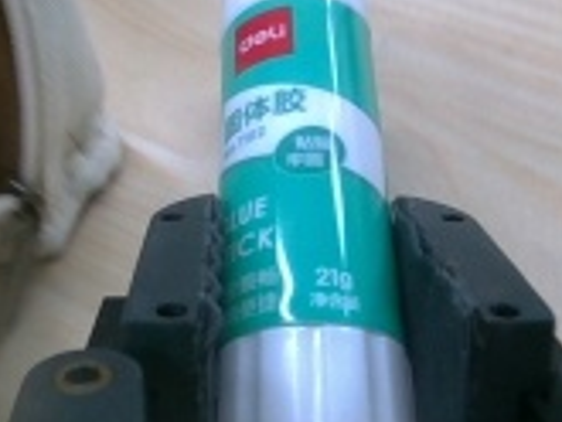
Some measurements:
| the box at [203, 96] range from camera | no box in this image |
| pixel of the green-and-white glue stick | [304, 148] |
